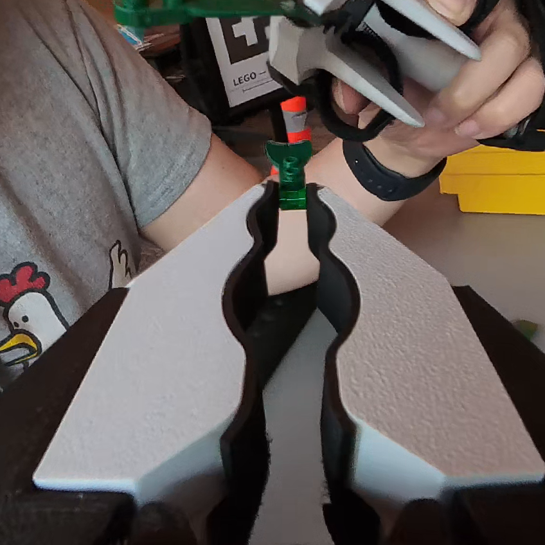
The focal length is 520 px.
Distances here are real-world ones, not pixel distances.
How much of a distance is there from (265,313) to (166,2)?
37.3 centimetres

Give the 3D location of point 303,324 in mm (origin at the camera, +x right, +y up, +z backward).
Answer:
(29, -44, -468)

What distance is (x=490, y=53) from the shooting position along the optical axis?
19.2 cm

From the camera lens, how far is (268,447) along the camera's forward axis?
1.214 feet

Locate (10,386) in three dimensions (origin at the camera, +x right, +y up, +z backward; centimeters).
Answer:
(-3.9, -1.6, -8.1)

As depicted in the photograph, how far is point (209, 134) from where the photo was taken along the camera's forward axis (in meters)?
0.433

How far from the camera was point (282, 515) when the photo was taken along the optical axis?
0.328m

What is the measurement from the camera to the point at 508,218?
533 mm

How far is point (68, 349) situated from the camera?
0.086 metres

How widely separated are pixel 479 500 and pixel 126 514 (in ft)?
0.138

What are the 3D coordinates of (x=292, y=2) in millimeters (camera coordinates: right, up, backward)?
(5, 63, -115)

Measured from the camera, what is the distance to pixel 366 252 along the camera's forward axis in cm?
10.3

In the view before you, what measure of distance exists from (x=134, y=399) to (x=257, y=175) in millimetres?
404

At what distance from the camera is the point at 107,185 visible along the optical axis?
382 mm

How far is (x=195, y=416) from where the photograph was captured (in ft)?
0.244
